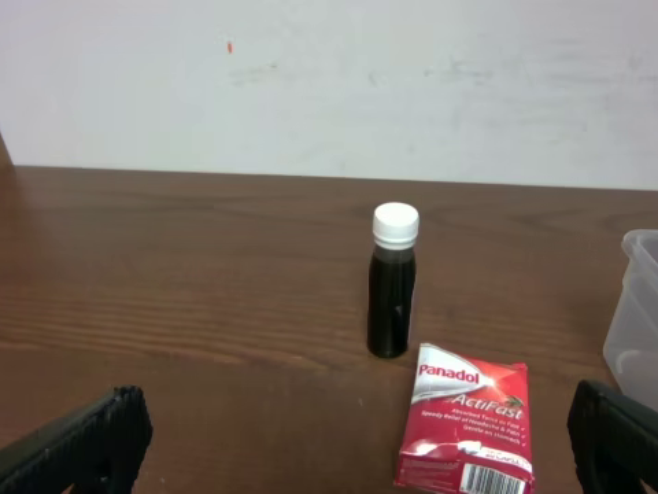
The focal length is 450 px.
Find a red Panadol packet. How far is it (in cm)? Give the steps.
Location: (465, 450)
Edge pixels: (409, 413), (530, 437)
Span in the image = √((530 − 409)² + (437 − 413)²) = 123 px
True span ≈ 6.6 cm
Distance = focal length × true span / span in the image = 450 × 6.6 / 123 = 24.1 cm
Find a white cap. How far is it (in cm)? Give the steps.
Location: (395, 217)
Edge pixels: (396, 202), (396, 249)
Span in the image = 249 − 202 = 47 px
True span ≈ 3.2 cm
Distance = focal length × true span / span in the image = 450 × 3.2 / 47 = 30.6 cm
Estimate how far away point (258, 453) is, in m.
0.268
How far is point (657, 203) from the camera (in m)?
0.556
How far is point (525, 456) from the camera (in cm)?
23.1
